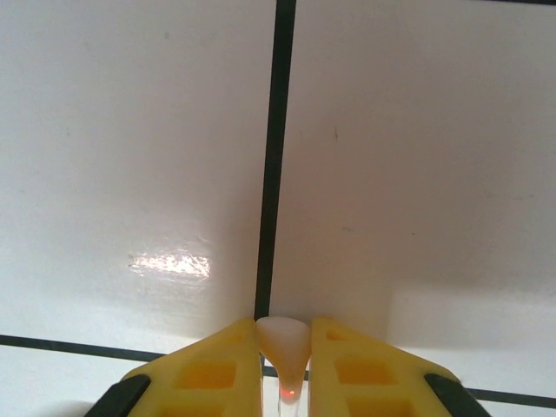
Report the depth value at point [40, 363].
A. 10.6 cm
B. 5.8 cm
A
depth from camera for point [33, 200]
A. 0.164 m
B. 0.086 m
B
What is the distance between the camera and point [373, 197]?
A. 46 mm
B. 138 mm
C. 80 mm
C
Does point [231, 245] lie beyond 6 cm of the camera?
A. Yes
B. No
A
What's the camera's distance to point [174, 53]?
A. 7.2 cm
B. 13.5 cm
A
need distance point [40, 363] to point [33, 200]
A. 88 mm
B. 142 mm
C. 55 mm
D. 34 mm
C
